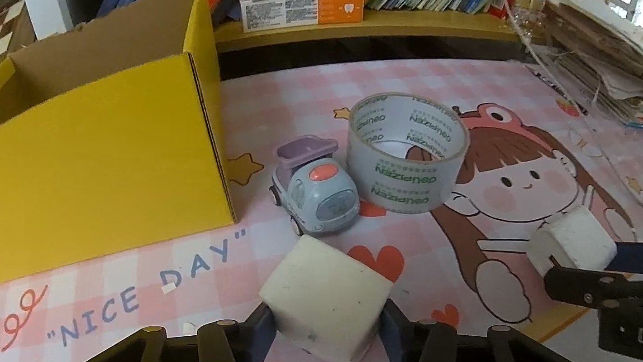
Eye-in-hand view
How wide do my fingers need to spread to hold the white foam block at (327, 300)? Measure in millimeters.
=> roughly 51 mm
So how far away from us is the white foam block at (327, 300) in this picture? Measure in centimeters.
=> Somewhere near 13.8 cm.
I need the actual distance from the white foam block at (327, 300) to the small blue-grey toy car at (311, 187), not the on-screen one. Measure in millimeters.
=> Roughly 70 mm.
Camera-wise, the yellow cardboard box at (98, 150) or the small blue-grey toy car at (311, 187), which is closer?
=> The yellow cardboard box is the nearer one.
